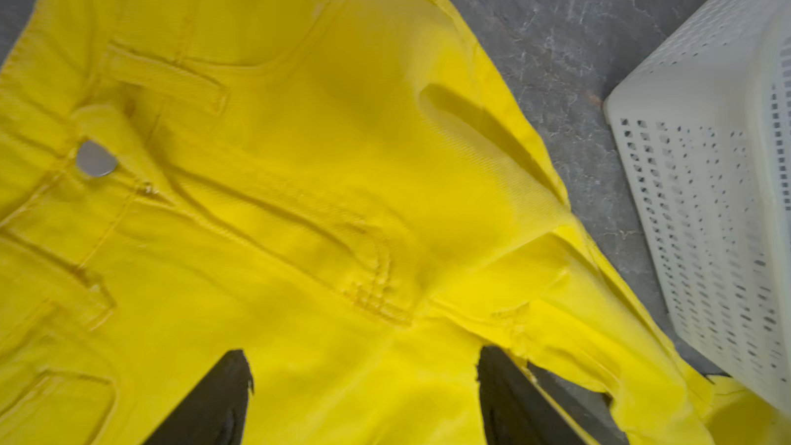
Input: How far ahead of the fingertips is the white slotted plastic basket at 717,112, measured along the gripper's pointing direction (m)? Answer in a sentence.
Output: The approach-axis offset between the TCP and the white slotted plastic basket at 717,112 is 0.13 m.
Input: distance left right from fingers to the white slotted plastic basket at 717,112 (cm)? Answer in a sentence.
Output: The arm's lateral step to align the jaws with the white slotted plastic basket at 717,112 is 21 cm right.
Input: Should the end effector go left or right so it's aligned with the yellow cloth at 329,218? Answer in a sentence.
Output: From the hand's current position, the yellow cloth at 329,218 is to the left.
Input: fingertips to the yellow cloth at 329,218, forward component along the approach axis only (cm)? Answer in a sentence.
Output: Moving straight along its axis, the tool tip reaches the level of the yellow cloth at 329,218 after 9 cm.
